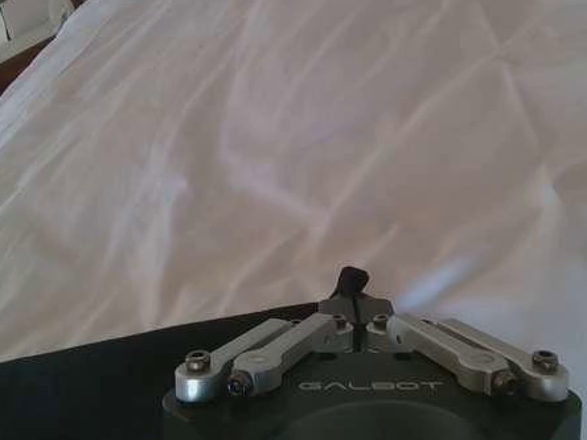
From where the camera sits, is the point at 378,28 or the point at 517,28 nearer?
the point at 517,28

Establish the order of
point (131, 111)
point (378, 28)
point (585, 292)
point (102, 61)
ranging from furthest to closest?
1. point (102, 61)
2. point (131, 111)
3. point (378, 28)
4. point (585, 292)

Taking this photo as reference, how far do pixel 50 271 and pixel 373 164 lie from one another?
28.7cm

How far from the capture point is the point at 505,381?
0.121m

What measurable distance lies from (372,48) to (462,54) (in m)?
0.093

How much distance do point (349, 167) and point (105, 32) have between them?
777 mm

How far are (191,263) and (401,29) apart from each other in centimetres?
26.4

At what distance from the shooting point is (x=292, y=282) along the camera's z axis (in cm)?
29.5

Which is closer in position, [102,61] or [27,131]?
[27,131]

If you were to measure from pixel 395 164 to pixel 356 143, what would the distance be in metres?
0.047

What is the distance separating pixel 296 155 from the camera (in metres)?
0.388

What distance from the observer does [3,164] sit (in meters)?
0.671

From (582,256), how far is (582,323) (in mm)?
32

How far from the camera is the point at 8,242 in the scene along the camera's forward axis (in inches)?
20.04

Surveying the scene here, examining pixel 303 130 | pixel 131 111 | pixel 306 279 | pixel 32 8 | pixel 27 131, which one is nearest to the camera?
pixel 306 279

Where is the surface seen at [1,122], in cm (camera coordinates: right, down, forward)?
(-46.9, -15.9, 85.4)

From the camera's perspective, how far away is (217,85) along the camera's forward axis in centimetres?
53.9

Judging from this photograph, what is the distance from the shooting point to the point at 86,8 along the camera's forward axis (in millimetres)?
1288

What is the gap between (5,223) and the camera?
0.539 m

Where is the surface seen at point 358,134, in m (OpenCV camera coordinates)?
(0.047, -0.062, 0.367)

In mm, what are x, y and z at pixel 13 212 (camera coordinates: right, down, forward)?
(-288, -9, 551)

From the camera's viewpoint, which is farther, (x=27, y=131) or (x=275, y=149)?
(x=27, y=131)

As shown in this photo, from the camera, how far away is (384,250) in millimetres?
276
